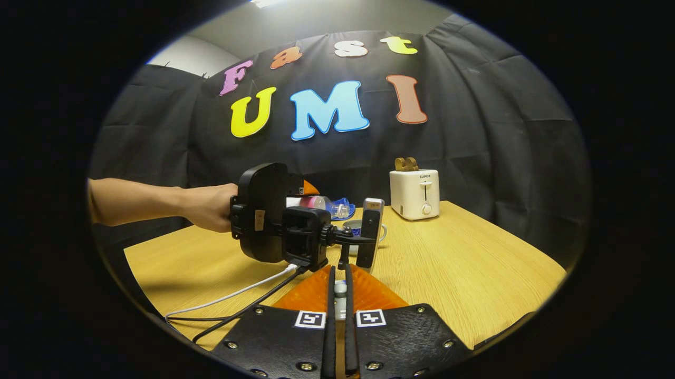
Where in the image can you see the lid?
[340,289]

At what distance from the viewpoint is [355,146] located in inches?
26.82

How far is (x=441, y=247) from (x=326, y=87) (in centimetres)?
84.4

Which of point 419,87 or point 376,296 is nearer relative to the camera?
point 376,296

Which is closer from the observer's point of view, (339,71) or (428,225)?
(428,225)

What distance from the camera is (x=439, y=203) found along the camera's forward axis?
457 millimetres

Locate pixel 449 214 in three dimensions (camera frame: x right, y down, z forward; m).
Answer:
(0.372, 0.079, 0.472)

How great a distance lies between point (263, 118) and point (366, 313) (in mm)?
894

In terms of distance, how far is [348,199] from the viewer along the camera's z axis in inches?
28.68

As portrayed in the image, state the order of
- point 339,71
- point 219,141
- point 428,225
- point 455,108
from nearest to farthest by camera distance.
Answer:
point 428,225 < point 455,108 < point 339,71 < point 219,141

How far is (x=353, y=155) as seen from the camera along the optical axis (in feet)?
2.258

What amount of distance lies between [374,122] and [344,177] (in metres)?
0.301

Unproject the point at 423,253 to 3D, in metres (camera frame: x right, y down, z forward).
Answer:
(0.166, 0.133, 0.278)

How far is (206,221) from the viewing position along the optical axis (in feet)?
0.542

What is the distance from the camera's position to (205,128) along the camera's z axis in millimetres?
718

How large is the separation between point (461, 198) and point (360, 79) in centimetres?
79.6

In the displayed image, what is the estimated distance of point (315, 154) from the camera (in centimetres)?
70.8

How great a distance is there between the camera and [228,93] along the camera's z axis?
0.712 m
